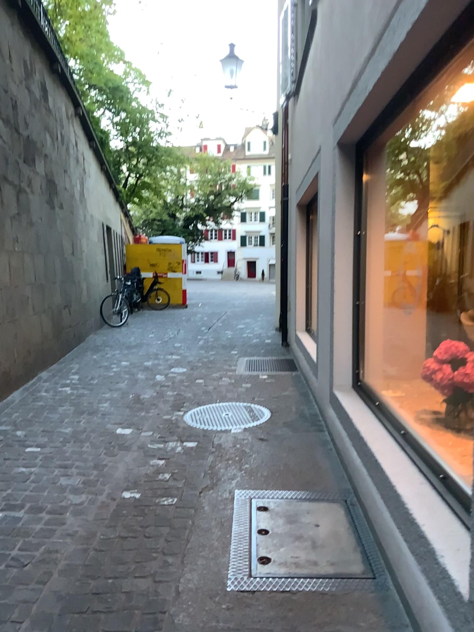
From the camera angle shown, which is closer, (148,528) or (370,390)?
(148,528)

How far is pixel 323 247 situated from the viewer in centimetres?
415

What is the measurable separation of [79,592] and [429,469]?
1.46m

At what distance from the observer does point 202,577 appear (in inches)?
82.4

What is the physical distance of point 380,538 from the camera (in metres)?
2.14

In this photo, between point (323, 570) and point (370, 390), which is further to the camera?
point (370, 390)

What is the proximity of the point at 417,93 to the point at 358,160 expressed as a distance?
116cm

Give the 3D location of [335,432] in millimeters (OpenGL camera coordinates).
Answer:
(668, -823, -3510)

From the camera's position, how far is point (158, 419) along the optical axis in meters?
4.24

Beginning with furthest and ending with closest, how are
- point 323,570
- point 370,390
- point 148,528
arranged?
point 370,390 → point 148,528 → point 323,570

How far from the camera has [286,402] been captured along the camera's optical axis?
4.73 m

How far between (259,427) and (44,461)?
157cm

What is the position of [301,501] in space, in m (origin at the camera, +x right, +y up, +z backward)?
(0.34, -1.00, -2.74)

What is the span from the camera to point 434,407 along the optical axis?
12.9 ft

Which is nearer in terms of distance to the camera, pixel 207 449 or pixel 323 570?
pixel 323 570

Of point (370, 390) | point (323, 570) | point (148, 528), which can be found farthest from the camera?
point (370, 390)

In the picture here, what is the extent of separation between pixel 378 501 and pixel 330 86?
2.79 meters

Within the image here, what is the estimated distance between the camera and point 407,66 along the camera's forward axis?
87.5 inches

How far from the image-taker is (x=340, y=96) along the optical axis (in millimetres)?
3186

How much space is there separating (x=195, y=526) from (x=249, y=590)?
1.84 feet

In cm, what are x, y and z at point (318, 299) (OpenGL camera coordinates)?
(68, 9, -434)

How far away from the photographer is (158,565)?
2195mm

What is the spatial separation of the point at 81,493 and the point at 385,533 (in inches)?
65.4
